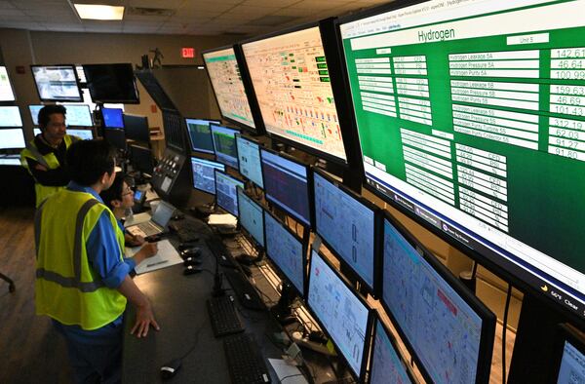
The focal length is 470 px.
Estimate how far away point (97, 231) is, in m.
2.212
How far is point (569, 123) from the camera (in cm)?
100.9
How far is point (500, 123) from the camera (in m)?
1.118
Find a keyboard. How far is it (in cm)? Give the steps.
Pixel: (223, 316)
Opposite edges: (214, 297), (231, 333)
Span in pixels = sqrt((231 - 214)^2 + (333 - 297)^2) = 40 px
Physical span: about 19.4 cm
Depth = focal length * physical span / span in pixels = 470 * 19.4 / 40 = 227.9 cm
